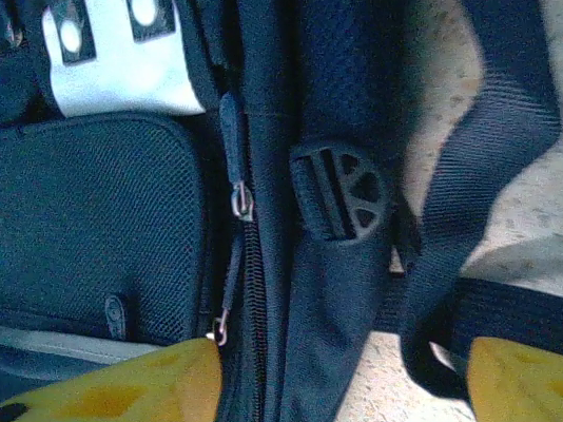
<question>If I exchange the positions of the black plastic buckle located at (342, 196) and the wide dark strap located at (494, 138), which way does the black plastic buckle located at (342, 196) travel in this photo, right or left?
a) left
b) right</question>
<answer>b</answer>
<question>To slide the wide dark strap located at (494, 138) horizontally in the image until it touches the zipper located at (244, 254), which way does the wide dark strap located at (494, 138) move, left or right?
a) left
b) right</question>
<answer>a</answer>
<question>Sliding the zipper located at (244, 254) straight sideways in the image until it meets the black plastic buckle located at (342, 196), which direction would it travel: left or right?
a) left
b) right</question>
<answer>b</answer>
